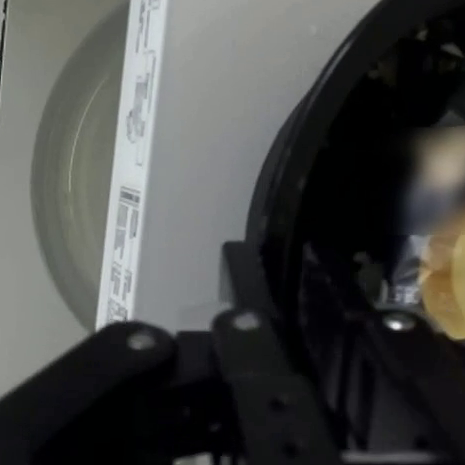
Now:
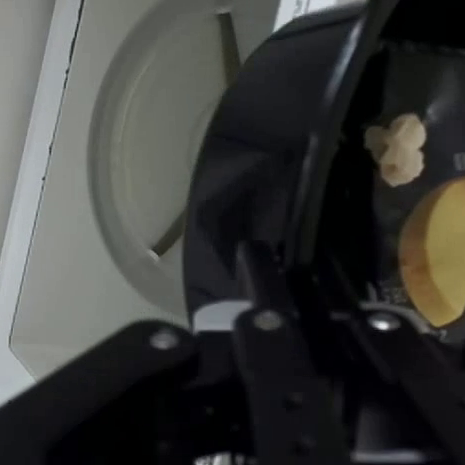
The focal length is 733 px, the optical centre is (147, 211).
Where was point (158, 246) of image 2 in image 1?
hidden
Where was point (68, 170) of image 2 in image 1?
[12, 230]
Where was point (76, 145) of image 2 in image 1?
[18, 201]
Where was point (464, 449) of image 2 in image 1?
on the gripper
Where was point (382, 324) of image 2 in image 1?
on the gripper
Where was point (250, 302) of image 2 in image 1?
on the gripper
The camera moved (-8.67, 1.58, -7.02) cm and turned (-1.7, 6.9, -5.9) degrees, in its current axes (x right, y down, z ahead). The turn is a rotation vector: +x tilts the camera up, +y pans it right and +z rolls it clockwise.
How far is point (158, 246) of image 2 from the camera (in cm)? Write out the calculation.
Match in image 1: hidden, so can't triangulate
Estimated depth ≈ 58.1 cm
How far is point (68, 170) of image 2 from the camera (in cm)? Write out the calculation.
Match in image 1: (12, 230)
Lens distortion: small
Corrected for the turn = (12, 230) rotated by (1.7, -6.9, 5.9) degrees = (-82, 189)
Shift in x = -82 - 68 = -150 px
Pixels from centre = -82 - 147 = -229 px
Depth = (focal length × move right - pixels from centre × move ahead) / shift = (733 × (-8.67) - (-229) × (-7.02)) / (-150) = (-6355.11 - 1607.58) / (-150) = -7962.69 / (-150) = 53.1 cm
